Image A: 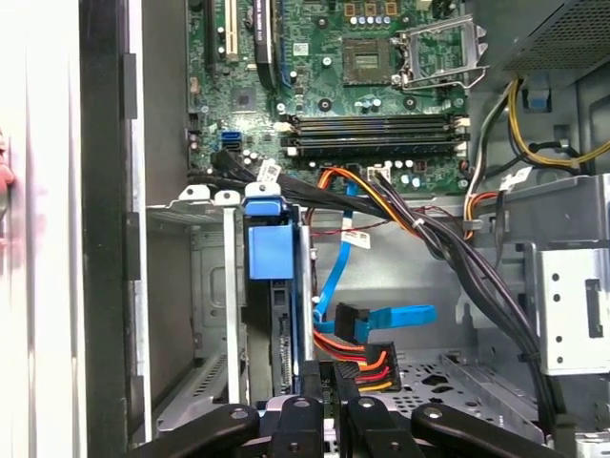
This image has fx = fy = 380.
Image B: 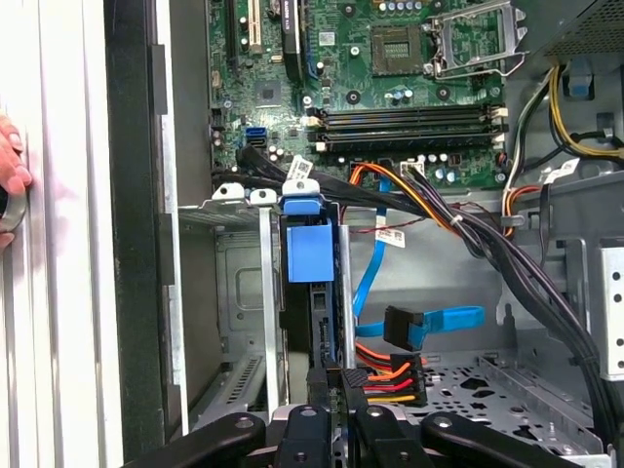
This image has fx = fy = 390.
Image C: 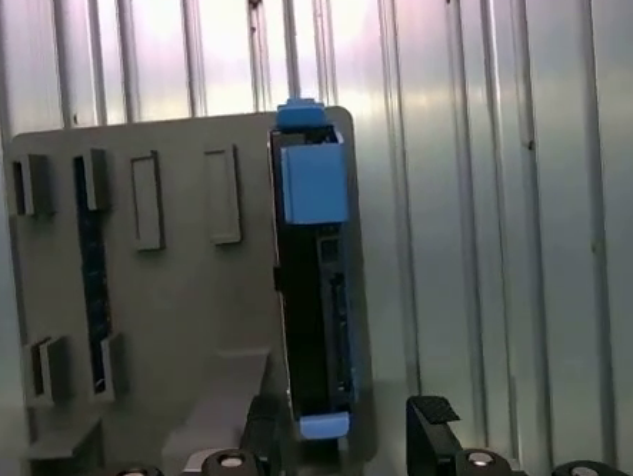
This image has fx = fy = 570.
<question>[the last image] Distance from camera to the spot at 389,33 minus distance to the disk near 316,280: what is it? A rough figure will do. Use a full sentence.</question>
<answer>With the disk near 316,280 set to zero depth, the spot at 389,33 sits at 15 centimeters.</answer>
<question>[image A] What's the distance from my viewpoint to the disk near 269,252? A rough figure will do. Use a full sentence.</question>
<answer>Along the camera's viewing axis, the disk near 269,252 is 19 centimeters out.</answer>
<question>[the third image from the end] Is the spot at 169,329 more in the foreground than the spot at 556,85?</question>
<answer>yep</answer>
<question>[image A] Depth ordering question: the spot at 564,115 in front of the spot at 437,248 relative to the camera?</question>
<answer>nope</answer>
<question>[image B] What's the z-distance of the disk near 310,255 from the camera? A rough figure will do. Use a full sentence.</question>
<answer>Measured from the camera, the disk near 310,255 is 18 centimeters away.</answer>
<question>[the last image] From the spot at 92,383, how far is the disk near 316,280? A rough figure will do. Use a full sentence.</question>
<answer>The disk near 316,280 lies at a distance from the spot at 92,383 of about 19 centimeters.</answer>
